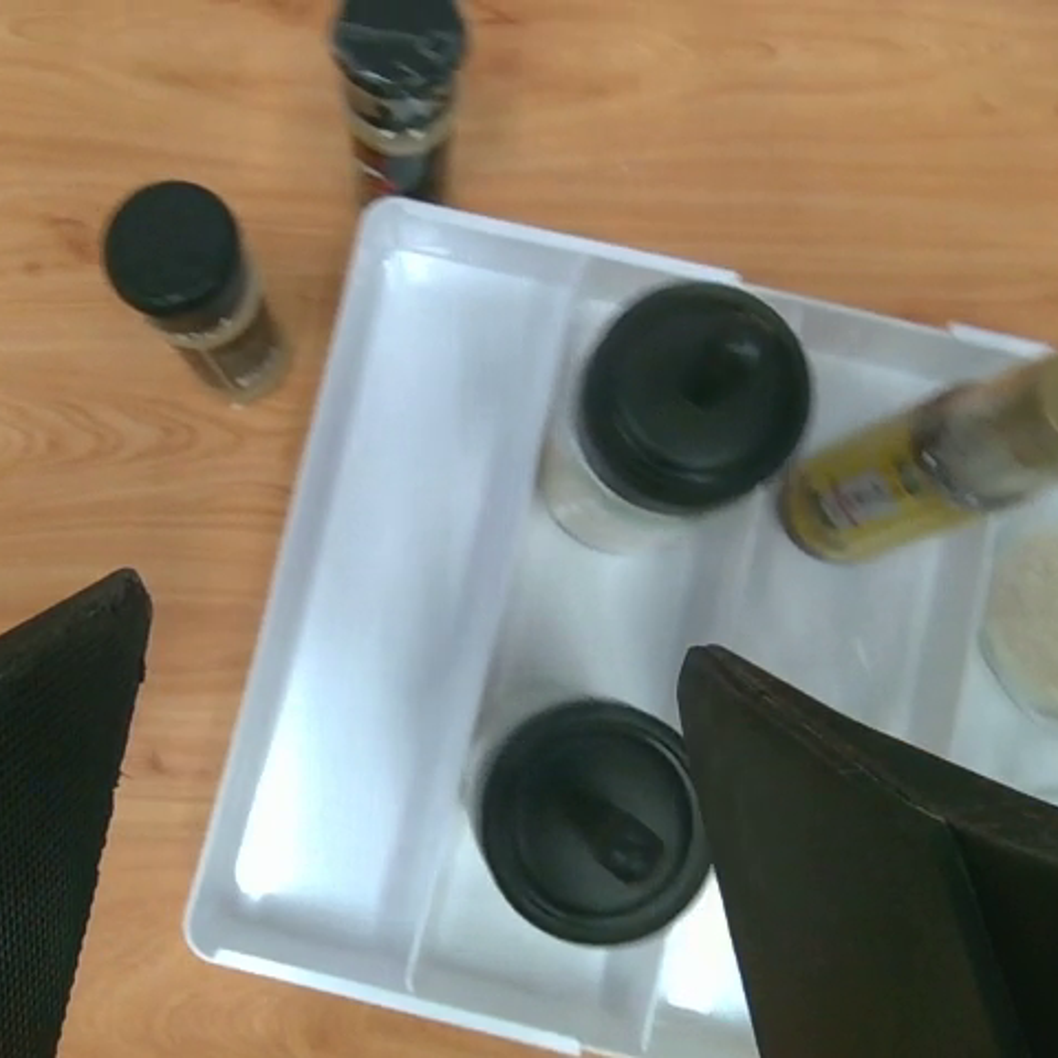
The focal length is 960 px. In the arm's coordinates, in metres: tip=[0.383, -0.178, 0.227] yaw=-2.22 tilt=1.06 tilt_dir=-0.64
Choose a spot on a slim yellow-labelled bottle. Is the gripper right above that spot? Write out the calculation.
Slim yellow-labelled bottle: pixel (1026, 428)
Spot straight below the gripper: (423, 691)
Error right in the picture ≈ 0.138 m
Error up in the picture ≈ 0.057 m
Picture right, in the arm's axes = (cos(yaw), sin(yaw)) = (cos(-2.22), sin(-2.22)) = (-0.605, -0.797)
Picture up, in the arm's axes = (-sin(yaw), cos(yaw)) = (0.797, -0.605)
Move = error right * picture right + error up * picture up = 0.138 * (-0.605, -0.797) + 0.057 * (0.797, -0.605) = (-0.038, -0.144) m
Goal = tip + move = (0.383, -0.178) + (-0.038, -0.144) = (0.345, -0.322) m
Length of the move = sqrt((-0.038)^2 + (-0.144)^2) = 0.149 m
Lined up (within 0.02 m)? 0.149 >= 0.02, so no
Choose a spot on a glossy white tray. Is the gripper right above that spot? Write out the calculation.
Glossy white tray: pixel (448, 607)
Spot straight below the gripper: (423, 691)
Error right in the picture ≈ 0.009 m
Error up in the picture ≈ 0.032 m
Picture right, in the arm's axes = (cos(yaw), sin(yaw)) = (cos(-2.22), sin(-2.22)) = (-0.605, -0.797)
Picture up, in the arm's axes = (-sin(yaw), cos(yaw)) = (0.797, -0.605)
Move = error right * picture right + error up * picture up = 0.009 * (-0.605, -0.797) + 0.032 * (0.797, -0.605) = (0.020, -0.027) m
Goal = tip + move = (0.383, -0.178) + (0.020, -0.027) = (0.403, -0.205) m
Length of the move = sqrt(0.020^2 + (-0.027)^2) = 0.034 m
Lined up (within 0.02 m)? 0.034 >= 0.02, so no
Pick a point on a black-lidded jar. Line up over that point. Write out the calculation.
Black-lidded jar: pixel (175, 258)
Spot straight below the gripper: (423, 691)
Error right in the picture ≈ -0.072 m
Error up in the picture ≈ 0.118 m
Picture right, in the arm's axes = (cos(yaw), sin(yaw)) = (cos(-2.22), sin(-2.22)) = (-0.605, -0.797)
Picture up, in the arm's axes = (-sin(yaw), cos(yaw)) = (0.797, -0.605)
Move = error right * picture right + error up * picture up = -0.072 * (-0.605, -0.797) + 0.118 * (0.797, -0.605) = (0.138, -0.014) m
Goal = tip + move = (0.383, -0.178) + (0.138, -0.014) = (0.521, -0.192) m
Length of the move = sqrt(0.138^2 + (-0.014)^2) = 0.139 m
Lined up before the move (within 0.02 m)? 0.139 >= 0.02, so no
